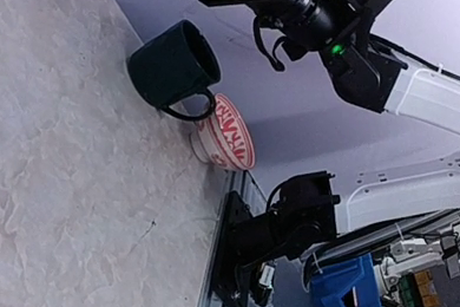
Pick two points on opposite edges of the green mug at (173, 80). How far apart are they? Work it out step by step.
True size ≈ 10.8 cm
Edge pixels: (145, 99), (214, 55)
Size in pixels = √((214 − 145)² + (99 − 55)²) = 82 px
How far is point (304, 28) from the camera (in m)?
0.358
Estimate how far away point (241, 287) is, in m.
0.497
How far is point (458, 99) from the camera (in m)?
0.378
